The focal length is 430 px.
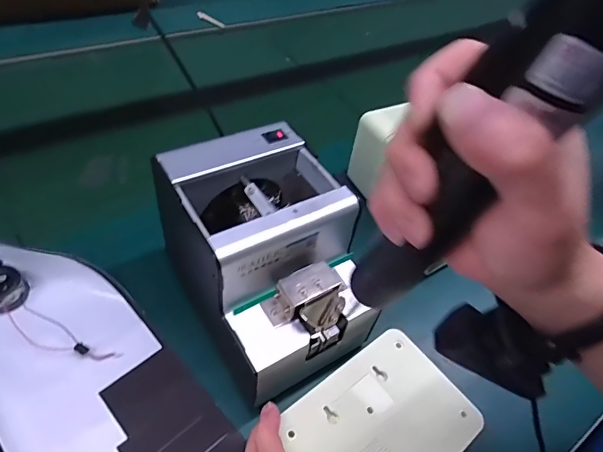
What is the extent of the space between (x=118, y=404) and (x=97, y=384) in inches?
0.98

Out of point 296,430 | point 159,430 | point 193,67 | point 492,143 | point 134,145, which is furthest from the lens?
point 193,67

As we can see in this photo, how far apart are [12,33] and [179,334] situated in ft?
2.272

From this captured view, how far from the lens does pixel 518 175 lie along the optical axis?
0.138 meters

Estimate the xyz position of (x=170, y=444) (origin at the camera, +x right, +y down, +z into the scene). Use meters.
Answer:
(-0.103, 0.172, 0.342)

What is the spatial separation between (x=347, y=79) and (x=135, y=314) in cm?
58.1

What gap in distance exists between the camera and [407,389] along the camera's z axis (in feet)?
1.118

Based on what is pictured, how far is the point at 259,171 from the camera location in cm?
39.4

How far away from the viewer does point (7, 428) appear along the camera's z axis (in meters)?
0.330

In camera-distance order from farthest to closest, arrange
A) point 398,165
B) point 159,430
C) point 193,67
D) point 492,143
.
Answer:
point 193,67 → point 159,430 → point 398,165 → point 492,143

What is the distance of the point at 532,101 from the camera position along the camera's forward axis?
0.449 feet

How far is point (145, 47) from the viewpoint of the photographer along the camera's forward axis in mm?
714

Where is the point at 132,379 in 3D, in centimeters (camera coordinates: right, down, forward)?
(-14.5, 13.2, 37.3)

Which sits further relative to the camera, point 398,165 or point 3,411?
point 3,411

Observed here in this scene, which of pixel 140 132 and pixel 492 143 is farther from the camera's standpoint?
pixel 140 132

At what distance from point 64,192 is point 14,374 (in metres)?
0.236

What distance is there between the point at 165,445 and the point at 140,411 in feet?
0.119

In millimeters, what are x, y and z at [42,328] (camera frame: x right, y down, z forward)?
(-226, 90, 383)

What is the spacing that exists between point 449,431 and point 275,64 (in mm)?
683

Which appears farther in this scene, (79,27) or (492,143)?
(79,27)

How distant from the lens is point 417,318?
0.426 metres

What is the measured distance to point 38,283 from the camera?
1.371 feet

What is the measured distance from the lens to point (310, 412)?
1.052ft
